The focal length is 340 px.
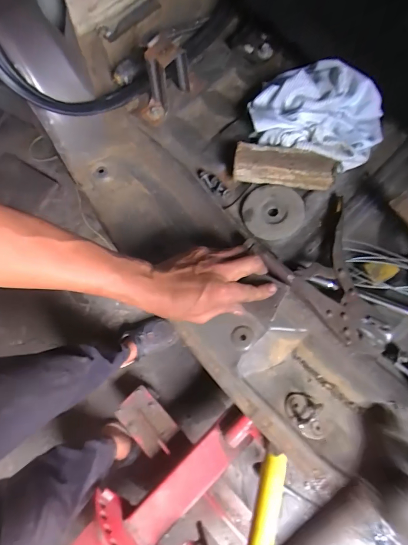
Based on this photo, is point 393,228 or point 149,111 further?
point 149,111

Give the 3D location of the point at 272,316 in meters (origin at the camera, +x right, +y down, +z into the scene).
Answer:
(0.087, 0.056, 0.428)

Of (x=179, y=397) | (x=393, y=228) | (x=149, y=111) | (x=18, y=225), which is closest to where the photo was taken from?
(x=18, y=225)

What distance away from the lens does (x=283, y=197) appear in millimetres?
510

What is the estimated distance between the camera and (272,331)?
45.1 centimetres

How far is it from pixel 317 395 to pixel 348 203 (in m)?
0.28

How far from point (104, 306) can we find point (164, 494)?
635mm

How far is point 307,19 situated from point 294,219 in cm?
53.8

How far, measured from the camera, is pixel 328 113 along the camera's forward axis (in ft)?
1.61

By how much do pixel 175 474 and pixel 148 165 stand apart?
803 millimetres

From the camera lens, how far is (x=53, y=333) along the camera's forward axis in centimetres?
123.5

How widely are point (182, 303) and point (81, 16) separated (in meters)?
0.58

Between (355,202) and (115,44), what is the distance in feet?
1.77

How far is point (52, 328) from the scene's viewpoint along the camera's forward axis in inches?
48.80

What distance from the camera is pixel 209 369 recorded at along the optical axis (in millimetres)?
436

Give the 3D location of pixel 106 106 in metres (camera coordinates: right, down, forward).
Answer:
(-0.151, -0.257, 0.523)

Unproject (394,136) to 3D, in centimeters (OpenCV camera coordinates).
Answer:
(30.2, -21.6, 53.4)

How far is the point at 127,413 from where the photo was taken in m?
1.03

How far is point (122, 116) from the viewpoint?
570 mm

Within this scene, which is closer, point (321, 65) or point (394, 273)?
point (394, 273)

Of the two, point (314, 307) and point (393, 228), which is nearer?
point (314, 307)

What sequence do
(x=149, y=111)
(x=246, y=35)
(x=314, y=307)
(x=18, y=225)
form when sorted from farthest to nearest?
(x=246, y=35), (x=149, y=111), (x=314, y=307), (x=18, y=225)

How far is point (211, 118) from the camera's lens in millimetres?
573
